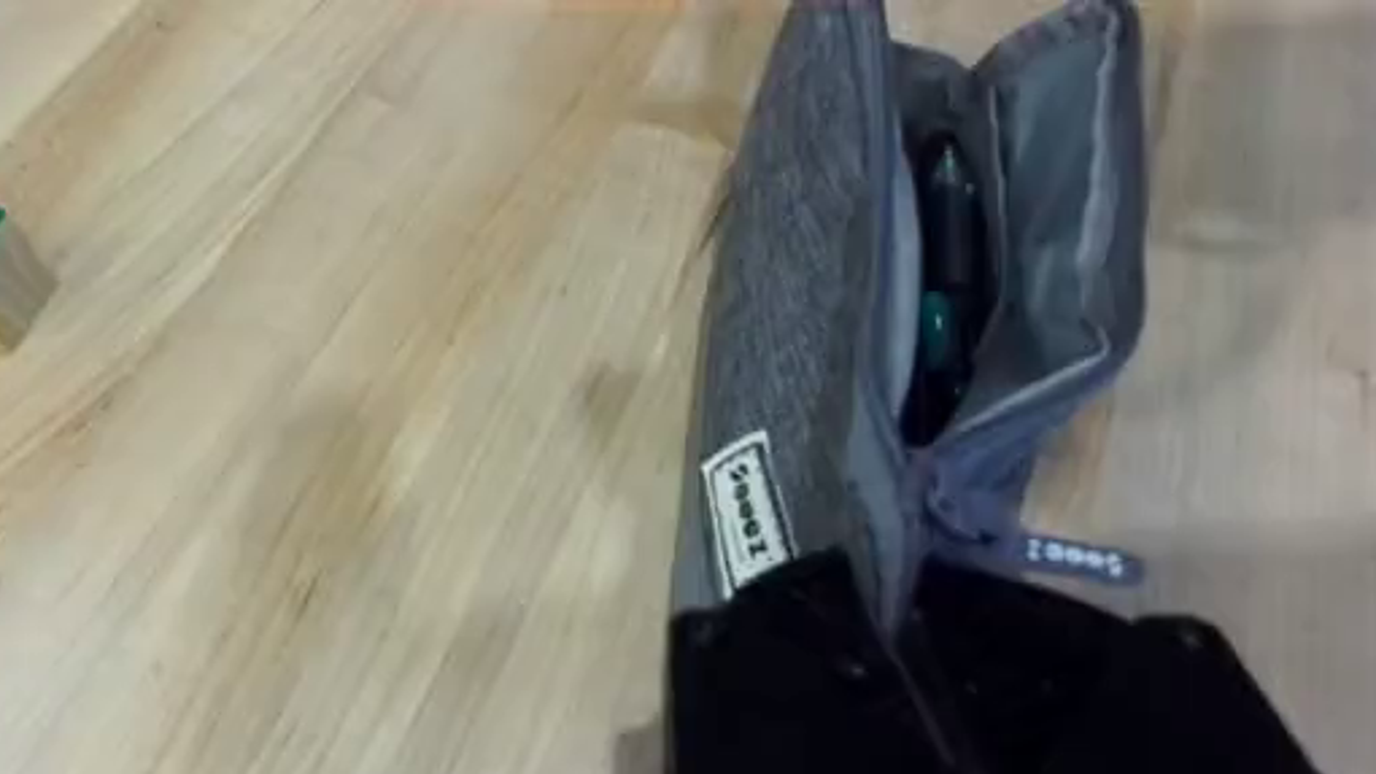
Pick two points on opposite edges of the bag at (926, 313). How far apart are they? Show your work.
True size ≈ 10.1 cm
Edge pixels: (705, 308), (1140, 318)
Size in the image = √((1140 − 705)² + (318 − 308)²) = 435 px
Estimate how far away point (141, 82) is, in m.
0.341
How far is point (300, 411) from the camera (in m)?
0.283
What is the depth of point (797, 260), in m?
0.225
